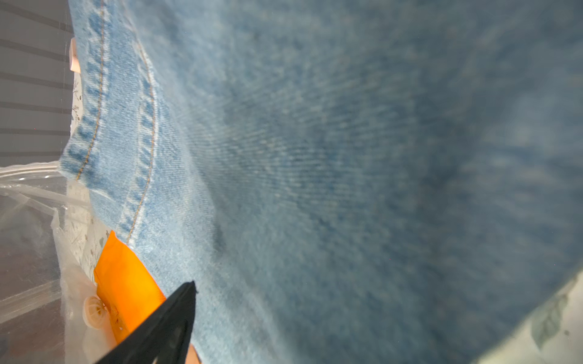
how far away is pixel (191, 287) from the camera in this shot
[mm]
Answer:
about 90 mm
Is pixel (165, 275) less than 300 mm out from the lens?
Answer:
yes
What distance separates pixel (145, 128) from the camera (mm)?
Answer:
about 117 mm
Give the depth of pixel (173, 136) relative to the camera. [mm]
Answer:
about 108 mm
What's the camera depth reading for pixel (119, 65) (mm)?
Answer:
about 114 mm
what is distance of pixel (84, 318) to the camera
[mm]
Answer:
about 331 mm
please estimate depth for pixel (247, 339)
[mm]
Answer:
about 96 mm
